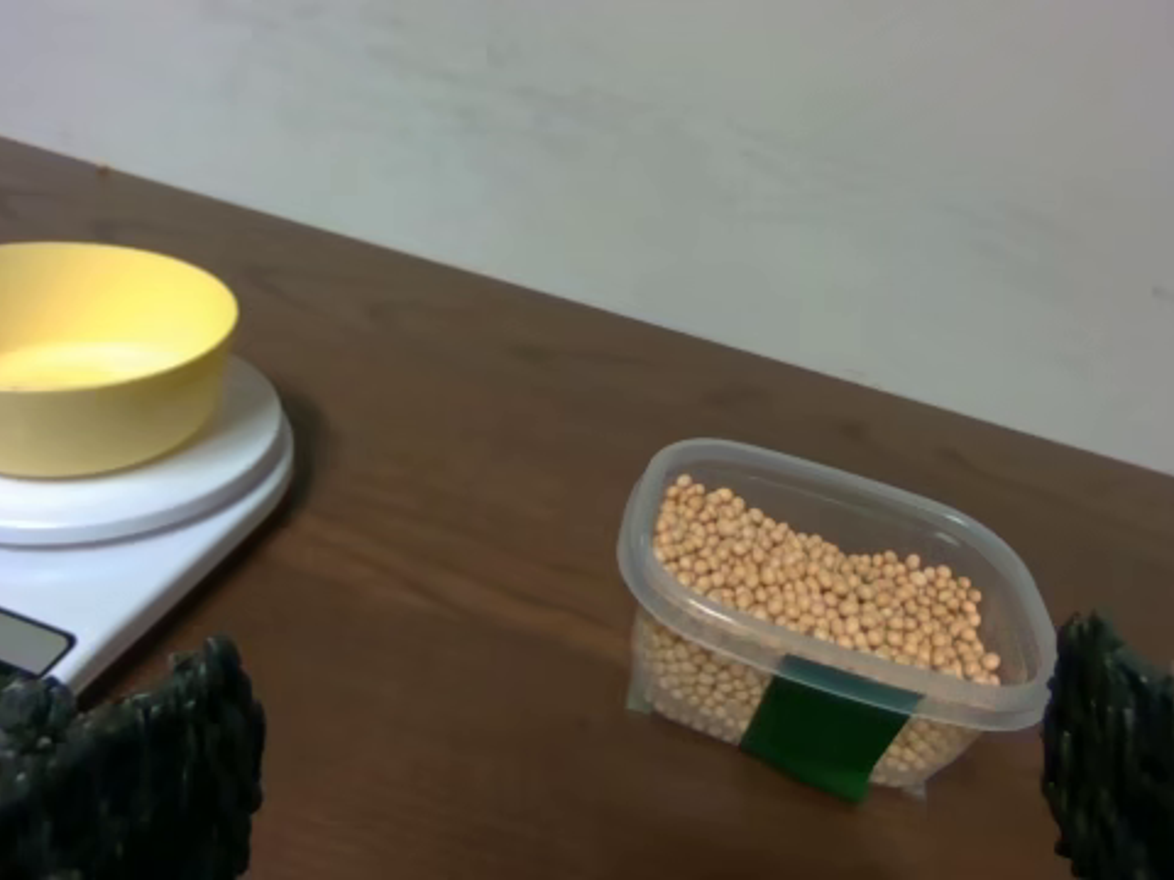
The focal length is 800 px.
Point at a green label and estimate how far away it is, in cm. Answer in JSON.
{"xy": [815, 732], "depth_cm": 27.6}
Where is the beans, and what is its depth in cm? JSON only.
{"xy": [827, 587], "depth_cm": 30.2}
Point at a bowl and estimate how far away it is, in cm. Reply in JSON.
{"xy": [45, 345], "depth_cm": 33.2}
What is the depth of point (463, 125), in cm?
56.2
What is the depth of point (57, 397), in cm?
25.1
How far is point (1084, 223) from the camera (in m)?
0.528
